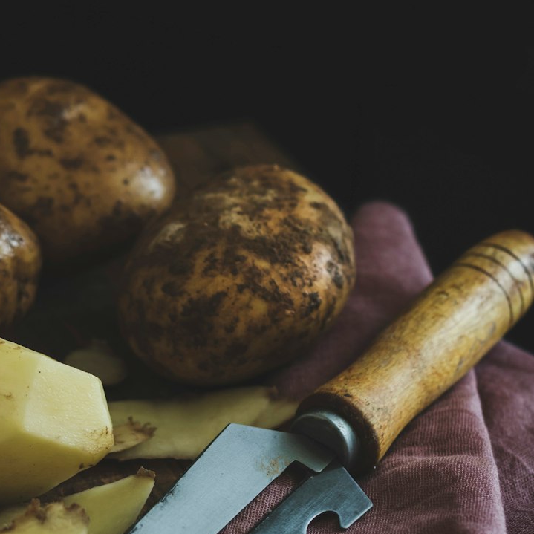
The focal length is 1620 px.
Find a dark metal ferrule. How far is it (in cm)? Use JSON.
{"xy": [330, 434], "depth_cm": 47.2}
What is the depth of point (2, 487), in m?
0.463
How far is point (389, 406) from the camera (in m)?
0.479
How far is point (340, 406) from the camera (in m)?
0.474
